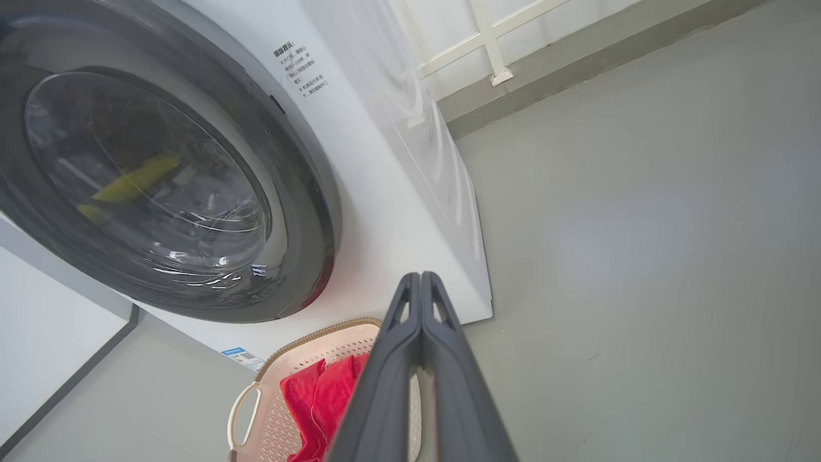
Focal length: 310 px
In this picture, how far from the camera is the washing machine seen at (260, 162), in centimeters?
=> 30.6
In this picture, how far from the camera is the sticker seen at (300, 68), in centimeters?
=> 28.0
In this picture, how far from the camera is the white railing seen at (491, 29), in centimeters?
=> 94.4
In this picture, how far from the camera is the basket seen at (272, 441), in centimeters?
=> 49.5
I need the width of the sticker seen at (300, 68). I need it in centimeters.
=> 3.1
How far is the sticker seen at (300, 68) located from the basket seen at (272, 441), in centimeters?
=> 55.2
